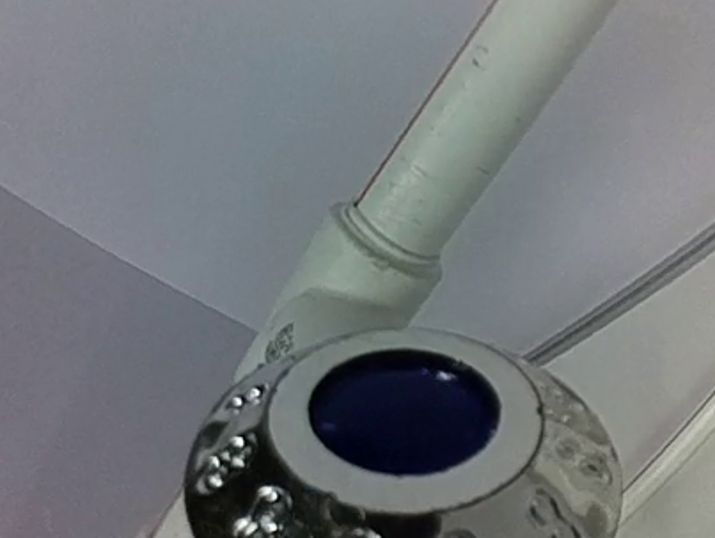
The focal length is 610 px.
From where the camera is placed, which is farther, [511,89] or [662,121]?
[662,121]

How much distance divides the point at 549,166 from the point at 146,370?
0.585m

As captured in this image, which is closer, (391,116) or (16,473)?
(391,116)

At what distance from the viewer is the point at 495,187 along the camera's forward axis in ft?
2.036

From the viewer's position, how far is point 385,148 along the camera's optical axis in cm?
61.8

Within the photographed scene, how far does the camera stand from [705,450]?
45.1 centimetres

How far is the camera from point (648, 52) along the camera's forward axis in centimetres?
46.9

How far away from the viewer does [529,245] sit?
0.669 meters

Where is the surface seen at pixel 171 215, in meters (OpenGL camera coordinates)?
(-0.243, 0.066, -0.772)

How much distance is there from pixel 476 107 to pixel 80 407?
74.4cm

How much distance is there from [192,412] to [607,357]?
542 millimetres

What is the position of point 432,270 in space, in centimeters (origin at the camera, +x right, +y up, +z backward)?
(1.9, 0.0, -15.2)

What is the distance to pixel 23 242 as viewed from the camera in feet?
2.620

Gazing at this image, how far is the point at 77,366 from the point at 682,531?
2.369 feet

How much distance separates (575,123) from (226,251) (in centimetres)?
47.3

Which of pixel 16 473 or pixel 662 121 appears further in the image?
pixel 16 473

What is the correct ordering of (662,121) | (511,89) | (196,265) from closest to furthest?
(511,89) → (662,121) → (196,265)

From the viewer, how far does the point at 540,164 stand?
1.924ft

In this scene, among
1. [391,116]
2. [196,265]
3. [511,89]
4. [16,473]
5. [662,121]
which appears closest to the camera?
[511,89]

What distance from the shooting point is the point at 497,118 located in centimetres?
13.3

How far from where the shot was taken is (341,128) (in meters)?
0.614

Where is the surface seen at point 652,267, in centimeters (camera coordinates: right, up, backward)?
(33.7, -0.3, -64.7)

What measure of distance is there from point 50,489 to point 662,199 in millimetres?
774
